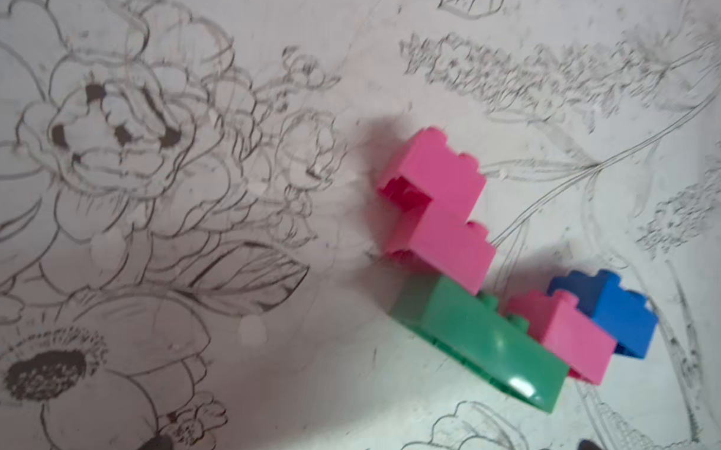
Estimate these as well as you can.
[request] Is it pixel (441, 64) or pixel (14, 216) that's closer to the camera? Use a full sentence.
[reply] From the camera's viewpoint, the closer of pixel (441, 64) and pixel (14, 216) is pixel (14, 216).
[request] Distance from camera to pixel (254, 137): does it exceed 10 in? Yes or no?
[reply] no
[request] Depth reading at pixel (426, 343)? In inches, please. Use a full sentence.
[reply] The camera is separated from pixel (426, 343) by 6.6 in.
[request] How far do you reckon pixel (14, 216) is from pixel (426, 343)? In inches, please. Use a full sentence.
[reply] The segment joining pixel (14, 216) and pixel (426, 343) has a length of 6.1 in.
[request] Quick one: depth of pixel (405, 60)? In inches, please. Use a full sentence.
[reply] Measured from the camera, pixel (405, 60) is 7.1 in away.
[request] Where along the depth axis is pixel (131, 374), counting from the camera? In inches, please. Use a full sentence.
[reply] Measured from the camera, pixel (131, 374) is 5.5 in away.
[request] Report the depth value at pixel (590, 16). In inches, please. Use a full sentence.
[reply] The range from the camera to pixel (590, 16) is 8.4 in.
